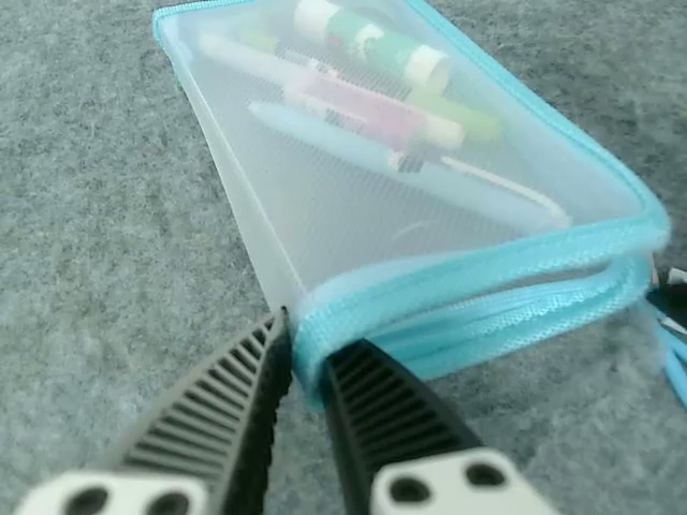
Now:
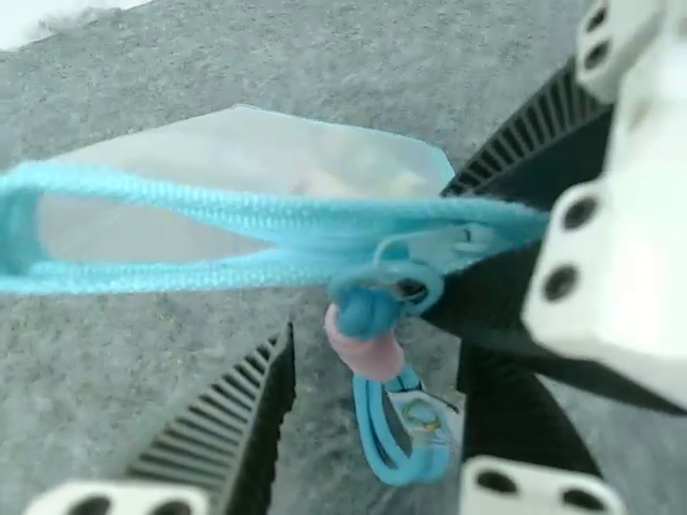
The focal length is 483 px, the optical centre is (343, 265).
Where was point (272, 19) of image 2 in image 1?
out of view
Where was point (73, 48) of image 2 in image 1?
out of view
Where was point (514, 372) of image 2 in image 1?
on the gripper
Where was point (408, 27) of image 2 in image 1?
out of view
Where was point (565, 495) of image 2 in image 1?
on the gripper
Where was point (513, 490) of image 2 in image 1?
on the gripper
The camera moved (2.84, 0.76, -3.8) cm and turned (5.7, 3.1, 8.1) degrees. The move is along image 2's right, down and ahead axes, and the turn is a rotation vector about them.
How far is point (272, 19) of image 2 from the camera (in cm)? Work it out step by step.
In image 1: out of view, so can't triangulate
Depth ≈ 31.0 cm
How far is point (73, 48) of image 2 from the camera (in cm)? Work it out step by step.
In image 1: out of view, so can't triangulate
Depth ≈ 31.6 cm
